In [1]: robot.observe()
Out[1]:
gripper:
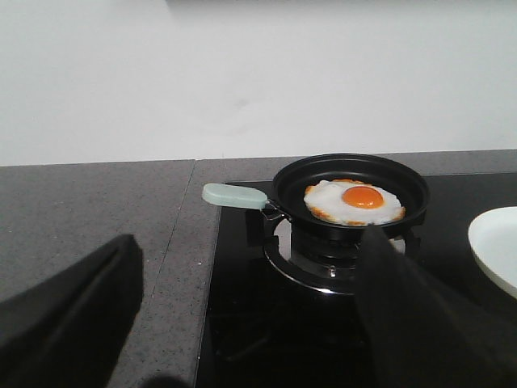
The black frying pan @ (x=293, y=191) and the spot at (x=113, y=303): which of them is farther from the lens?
The black frying pan @ (x=293, y=191).
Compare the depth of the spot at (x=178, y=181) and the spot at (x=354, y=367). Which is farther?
The spot at (x=178, y=181).
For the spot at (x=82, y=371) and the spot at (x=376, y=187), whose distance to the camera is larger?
The spot at (x=376, y=187).
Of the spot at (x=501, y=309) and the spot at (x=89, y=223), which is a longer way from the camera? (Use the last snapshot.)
The spot at (x=89, y=223).
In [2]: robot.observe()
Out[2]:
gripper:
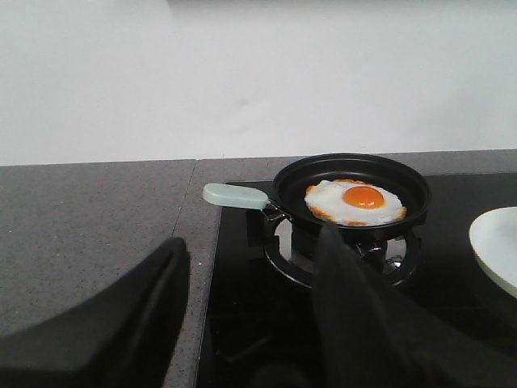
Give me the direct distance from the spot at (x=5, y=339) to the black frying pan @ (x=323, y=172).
Around 45.2 centimeters.
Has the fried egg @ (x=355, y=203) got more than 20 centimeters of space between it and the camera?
Yes.
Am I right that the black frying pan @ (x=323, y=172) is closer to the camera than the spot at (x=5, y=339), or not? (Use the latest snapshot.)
No.
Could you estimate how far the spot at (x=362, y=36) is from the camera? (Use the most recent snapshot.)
Around 62.8 centimeters.
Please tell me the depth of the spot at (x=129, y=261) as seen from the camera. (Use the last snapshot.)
Around 47.0 centimeters.
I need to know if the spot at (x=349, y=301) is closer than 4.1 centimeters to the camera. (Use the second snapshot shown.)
No.
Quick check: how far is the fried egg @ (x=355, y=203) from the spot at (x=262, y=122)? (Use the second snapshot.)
Around 31.5 centimeters.
